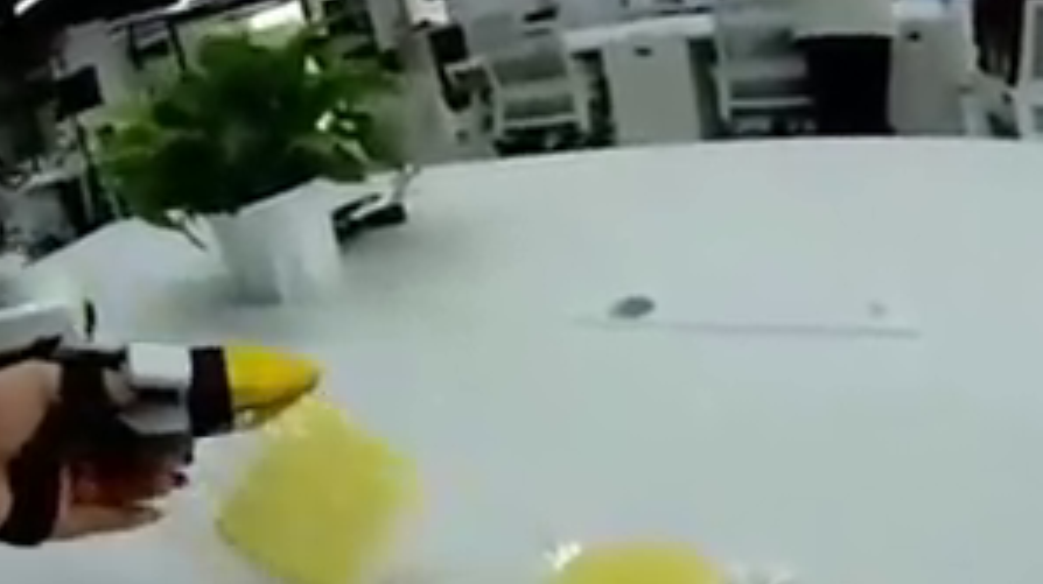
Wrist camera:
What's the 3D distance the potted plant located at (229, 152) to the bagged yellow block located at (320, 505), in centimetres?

50 centimeters.

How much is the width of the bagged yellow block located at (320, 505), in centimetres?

8 centimeters.

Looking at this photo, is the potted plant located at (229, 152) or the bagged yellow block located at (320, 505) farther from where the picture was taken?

The potted plant.

